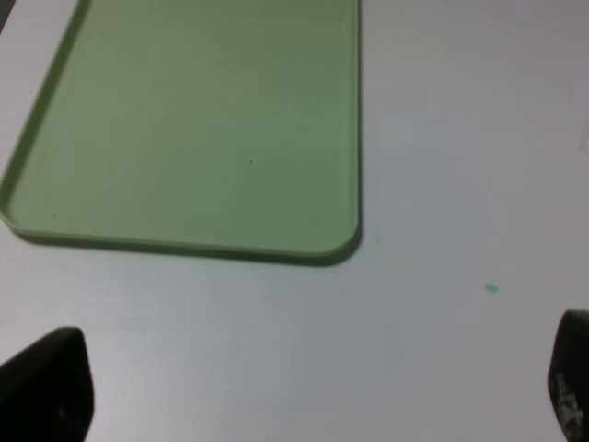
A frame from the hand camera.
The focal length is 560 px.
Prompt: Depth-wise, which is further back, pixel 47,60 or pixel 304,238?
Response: pixel 47,60

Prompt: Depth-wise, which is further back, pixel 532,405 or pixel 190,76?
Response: pixel 190,76

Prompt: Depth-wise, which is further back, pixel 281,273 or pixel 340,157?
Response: pixel 340,157

